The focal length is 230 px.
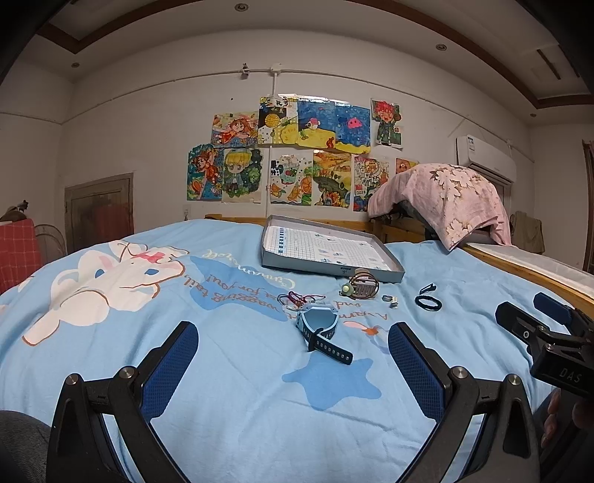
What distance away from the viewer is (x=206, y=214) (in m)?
1.35

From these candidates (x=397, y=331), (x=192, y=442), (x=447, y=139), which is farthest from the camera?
(x=447, y=139)

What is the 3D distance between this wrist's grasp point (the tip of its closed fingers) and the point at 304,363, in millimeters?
122

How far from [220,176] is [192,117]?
19.71 inches

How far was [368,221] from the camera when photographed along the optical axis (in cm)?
146.8

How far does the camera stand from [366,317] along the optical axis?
1.074 ft

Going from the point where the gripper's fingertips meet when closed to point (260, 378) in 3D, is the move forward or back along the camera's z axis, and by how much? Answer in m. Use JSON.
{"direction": "forward", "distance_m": 0.064}

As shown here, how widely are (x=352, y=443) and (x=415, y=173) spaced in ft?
3.42

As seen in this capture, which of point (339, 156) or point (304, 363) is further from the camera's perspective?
point (339, 156)

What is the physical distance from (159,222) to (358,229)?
138.1 cm

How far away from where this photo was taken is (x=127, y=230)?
139.7 centimetres

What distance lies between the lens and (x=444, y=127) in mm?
1339

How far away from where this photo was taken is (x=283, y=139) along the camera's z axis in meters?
1.33

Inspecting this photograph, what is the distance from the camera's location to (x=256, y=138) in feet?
4.31

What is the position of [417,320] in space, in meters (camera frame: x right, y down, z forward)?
(0.206, 0.101, 0.332)

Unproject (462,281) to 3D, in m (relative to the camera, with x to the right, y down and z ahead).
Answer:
(0.392, 0.051, 0.425)

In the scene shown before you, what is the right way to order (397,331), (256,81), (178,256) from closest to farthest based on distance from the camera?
(397,331), (178,256), (256,81)

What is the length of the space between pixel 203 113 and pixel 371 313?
1.58 meters

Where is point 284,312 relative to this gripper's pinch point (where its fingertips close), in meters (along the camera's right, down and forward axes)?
(-0.013, 0.041, 0.193)

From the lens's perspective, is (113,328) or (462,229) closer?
(113,328)

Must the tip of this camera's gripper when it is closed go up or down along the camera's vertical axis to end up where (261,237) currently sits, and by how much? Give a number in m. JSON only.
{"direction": "up", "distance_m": 0.086}

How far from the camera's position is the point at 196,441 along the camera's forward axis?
0.395 feet

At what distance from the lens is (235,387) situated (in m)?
0.18

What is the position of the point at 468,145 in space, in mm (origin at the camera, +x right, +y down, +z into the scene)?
(1364, -887, 1235)

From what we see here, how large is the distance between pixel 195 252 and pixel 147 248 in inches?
4.85

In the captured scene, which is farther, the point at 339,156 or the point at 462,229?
the point at 339,156

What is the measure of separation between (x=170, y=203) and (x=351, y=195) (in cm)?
122.8
